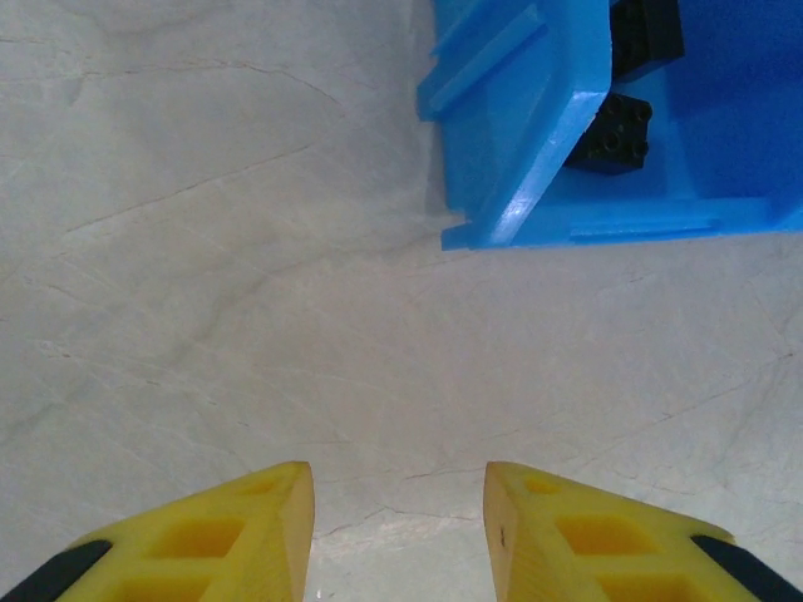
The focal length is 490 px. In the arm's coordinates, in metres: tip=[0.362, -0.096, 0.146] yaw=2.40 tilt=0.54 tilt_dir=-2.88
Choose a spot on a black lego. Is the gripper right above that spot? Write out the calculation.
Black lego: at (611, 132)
Where the gripper would land: (307, 383)
Gap right in the picture ~ 0.134 m
Gap up in the picture ~ 0.112 m
Picture right, in the arm's axes = (cos(yaw), sin(yaw)) = (cos(2.40), sin(2.40)) = (-0.737, 0.675)
Picture up, in the arm's axes = (-sin(yaw), cos(yaw)) = (-0.675, -0.737)
Move = gap right * picture right + gap up * picture up = 0.134 * (-0.737, 0.675) + 0.112 * (-0.675, -0.737) = (-0.174, 0.008) m
Target = tip + move = (0.362, -0.096) + (-0.174, 0.008) = (0.188, -0.088) m
Distance to move = sqrt((-0.174)**2 + 0.008**2) = 0.174 m
Lined up (within 0.02 m)? 0.174 >= 0.02, so no
